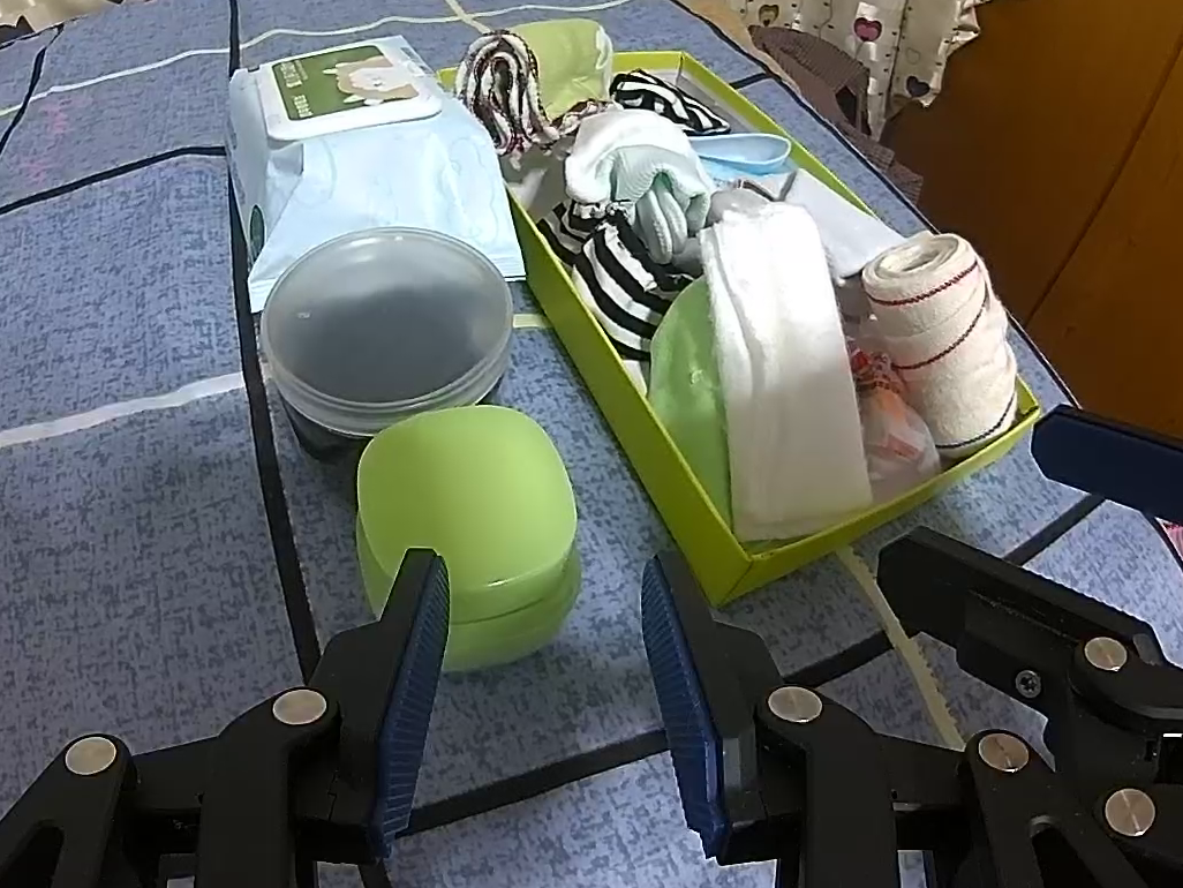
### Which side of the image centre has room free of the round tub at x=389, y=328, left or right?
right

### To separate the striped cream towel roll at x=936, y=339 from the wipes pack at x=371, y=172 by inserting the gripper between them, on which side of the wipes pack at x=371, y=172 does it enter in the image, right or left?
right

